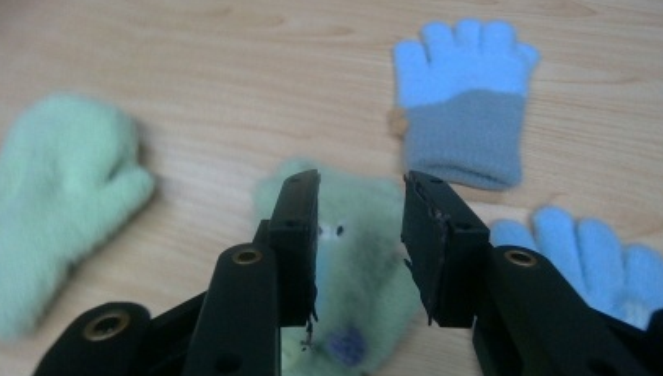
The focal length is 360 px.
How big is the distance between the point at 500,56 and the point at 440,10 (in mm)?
66

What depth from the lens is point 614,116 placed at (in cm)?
20.7

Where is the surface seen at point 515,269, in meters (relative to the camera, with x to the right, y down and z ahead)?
(0.035, 0.015, 0.067)

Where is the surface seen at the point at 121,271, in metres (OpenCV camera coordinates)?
(-0.099, 0.039, 0.165)

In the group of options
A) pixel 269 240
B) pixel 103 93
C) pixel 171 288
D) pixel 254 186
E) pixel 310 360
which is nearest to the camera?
pixel 269 240

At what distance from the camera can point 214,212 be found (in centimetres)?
17.9

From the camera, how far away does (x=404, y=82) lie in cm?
21.4

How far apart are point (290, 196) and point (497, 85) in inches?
6.54

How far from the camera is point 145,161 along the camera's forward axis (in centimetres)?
19.4

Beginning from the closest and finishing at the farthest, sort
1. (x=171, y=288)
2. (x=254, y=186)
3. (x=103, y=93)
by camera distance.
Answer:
1. (x=171, y=288)
2. (x=254, y=186)
3. (x=103, y=93)

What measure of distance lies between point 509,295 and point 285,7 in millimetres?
256

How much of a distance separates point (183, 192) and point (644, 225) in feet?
0.763

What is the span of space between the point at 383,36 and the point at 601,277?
186mm

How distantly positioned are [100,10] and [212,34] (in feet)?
0.308

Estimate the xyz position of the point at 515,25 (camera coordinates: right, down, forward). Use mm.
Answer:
(129, -114, 247)

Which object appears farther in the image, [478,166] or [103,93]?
[103,93]

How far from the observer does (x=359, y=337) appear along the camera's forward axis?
0.444 feet

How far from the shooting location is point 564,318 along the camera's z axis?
0.055 m

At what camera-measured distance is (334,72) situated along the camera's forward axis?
8.88 inches

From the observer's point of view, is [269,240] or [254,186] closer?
[269,240]

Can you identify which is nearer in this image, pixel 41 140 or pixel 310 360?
pixel 310 360

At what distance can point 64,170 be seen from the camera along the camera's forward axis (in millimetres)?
169

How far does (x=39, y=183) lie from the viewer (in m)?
0.168
